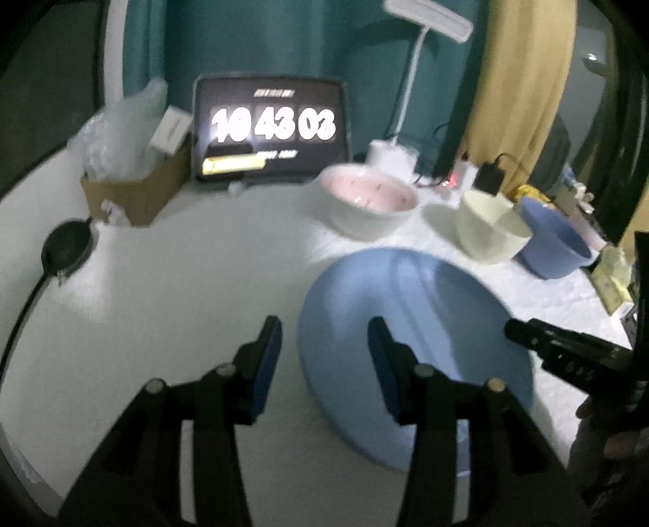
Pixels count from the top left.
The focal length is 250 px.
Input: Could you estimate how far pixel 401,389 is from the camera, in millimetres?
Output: ~71 millimetres
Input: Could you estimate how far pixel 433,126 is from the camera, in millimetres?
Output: ~408 millimetres
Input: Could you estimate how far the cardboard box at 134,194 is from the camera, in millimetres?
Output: ~219 millimetres
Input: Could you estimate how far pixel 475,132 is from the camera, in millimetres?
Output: ~376 millimetres
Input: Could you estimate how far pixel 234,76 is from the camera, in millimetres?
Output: ~280 millimetres
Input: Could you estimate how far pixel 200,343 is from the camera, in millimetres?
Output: ~166 millimetres
